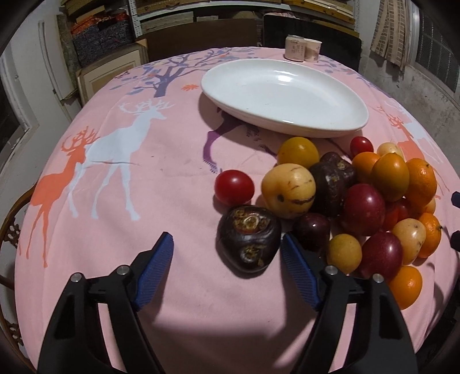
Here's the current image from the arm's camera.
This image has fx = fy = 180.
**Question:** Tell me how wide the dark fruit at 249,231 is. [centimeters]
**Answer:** roughly 3.9 centimeters

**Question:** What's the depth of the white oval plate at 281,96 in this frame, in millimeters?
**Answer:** roughly 238 millimeters

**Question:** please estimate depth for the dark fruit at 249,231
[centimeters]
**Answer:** roughly 10.3 centimeters

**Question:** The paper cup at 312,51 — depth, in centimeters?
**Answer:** roughly 39.7 centimeters

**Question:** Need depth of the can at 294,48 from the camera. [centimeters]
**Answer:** roughly 38.7 centimeters

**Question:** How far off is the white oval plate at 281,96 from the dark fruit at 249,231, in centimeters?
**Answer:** roughly 22.7 centimeters

